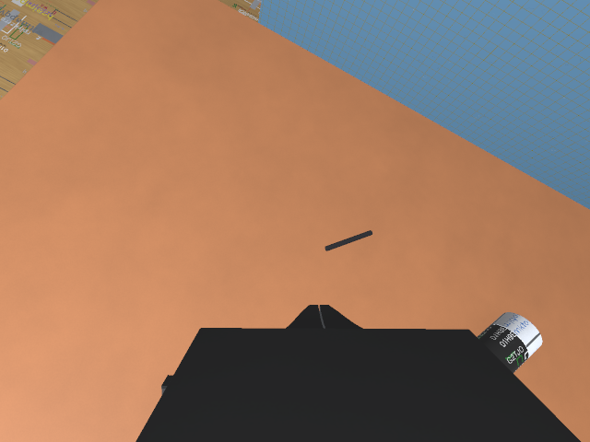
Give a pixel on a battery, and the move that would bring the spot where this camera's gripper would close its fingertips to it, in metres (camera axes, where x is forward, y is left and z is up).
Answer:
(512, 340), offset (0.102, -0.150, -0.047)

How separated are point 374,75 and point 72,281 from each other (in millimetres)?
728

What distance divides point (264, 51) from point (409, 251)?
0.223 metres

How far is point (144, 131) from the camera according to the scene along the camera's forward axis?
282 mm

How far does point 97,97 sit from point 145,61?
0.051 metres

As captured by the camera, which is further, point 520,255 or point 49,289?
point 520,255

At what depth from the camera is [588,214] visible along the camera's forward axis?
14.09 inches

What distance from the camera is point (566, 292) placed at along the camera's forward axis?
32.5cm

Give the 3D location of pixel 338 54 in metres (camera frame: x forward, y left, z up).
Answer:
(0.778, -0.095, 0.362)

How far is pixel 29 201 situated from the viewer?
0.816 ft

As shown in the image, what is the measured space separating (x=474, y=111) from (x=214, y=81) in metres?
0.642

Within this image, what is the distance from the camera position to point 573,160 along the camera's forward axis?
0.753 m

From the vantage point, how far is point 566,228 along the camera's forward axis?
0.346 m

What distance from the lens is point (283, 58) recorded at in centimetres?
33.1

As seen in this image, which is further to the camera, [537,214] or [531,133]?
[531,133]

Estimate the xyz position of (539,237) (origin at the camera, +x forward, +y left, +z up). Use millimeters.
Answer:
(336, -231, -15)

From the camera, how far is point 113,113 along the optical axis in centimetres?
28.0

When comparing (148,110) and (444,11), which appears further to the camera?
(444,11)
